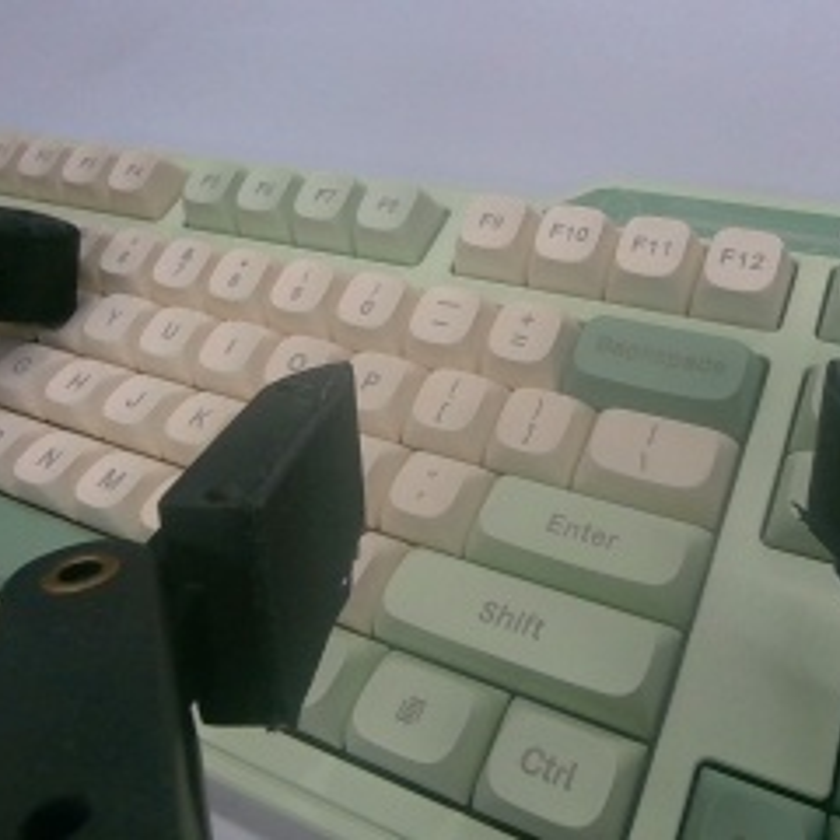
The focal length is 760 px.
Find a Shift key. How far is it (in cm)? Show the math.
Location: (554, 645)
Opposite edges: (387, 593), (666, 686)
Span in pixels = √((666 − 387)² + (686 − 593)²) = 294 px
Real span ≈ 4.8 cm
Distance = focal length × real span / span in pixels = 760 × 4.8 / 294 = 12.4 cm
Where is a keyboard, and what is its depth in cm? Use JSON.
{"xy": [614, 673], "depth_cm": 11.6}
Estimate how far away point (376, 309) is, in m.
0.17
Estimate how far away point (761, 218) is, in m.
0.17
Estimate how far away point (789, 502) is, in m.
0.13
